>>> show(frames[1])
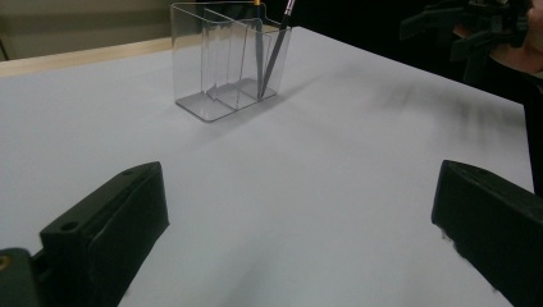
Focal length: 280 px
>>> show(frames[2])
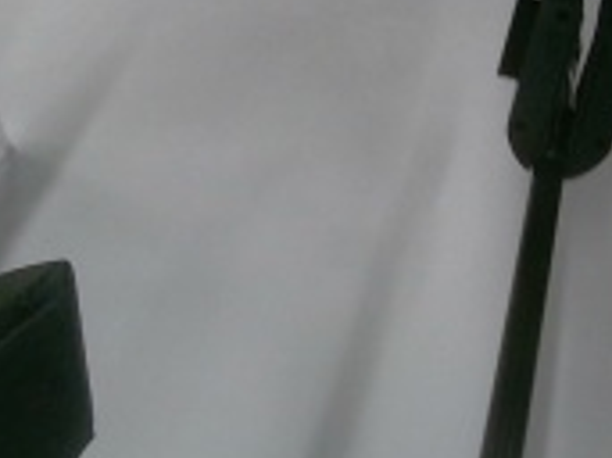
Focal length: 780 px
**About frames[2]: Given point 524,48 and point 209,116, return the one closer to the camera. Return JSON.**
{"value": "point 524,48"}

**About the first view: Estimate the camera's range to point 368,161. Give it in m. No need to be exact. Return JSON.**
{"value_m": 0.28}

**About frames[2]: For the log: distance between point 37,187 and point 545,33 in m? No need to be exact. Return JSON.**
{"value_m": 0.15}

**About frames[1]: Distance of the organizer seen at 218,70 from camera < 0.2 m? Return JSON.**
{"value": false}

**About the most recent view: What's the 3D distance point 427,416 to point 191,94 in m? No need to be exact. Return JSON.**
{"value_m": 0.13}

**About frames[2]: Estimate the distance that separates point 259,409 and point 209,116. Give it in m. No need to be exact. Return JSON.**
{"value_m": 0.10}

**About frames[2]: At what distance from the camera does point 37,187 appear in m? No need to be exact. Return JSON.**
{"value_m": 0.24}

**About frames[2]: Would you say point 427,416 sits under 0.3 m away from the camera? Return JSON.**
{"value": true}

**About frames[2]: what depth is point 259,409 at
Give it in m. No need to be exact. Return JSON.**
{"value_m": 0.19}

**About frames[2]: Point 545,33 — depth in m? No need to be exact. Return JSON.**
{"value_m": 0.16}

